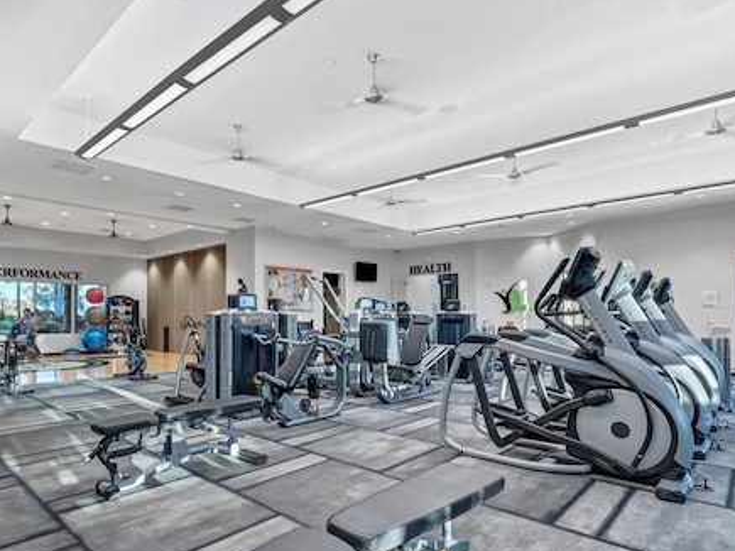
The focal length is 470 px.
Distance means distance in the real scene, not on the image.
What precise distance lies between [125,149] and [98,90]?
120 centimetres

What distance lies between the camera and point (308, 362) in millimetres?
5058

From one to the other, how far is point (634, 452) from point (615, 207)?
22.7 feet

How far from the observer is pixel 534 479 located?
11.4ft

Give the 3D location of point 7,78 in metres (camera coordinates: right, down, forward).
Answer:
(-3.11, -1.70, 3.90)

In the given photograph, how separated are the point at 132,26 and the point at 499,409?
4.47 metres

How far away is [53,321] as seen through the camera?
13430 millimetres

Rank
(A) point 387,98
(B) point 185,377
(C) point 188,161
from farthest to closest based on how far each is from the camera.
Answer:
(B) point 185,377
(C) point 188,161
(A) point 387,98

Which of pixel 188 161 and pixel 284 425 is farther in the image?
pixel 188 161

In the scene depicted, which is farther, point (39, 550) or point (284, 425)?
point (284, 425)

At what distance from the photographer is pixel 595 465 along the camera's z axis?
11.5ft

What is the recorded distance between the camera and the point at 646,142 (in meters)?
7.46

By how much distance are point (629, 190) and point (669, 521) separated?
7250 mm

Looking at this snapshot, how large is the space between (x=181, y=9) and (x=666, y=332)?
17.7 ft

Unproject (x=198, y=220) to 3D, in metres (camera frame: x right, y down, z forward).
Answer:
(-3.60, -1.15, 9.76)

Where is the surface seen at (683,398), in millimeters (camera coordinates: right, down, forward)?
(2464, 978, 3960)

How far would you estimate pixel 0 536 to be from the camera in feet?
7.56

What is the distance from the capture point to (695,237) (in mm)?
9760

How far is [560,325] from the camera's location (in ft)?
13.0

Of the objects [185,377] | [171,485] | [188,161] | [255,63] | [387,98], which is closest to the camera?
[171,485]

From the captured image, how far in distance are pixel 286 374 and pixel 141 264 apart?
12778 mm

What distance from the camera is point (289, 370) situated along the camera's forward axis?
5.00 meters

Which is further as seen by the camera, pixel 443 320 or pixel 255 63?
pixel 443 320
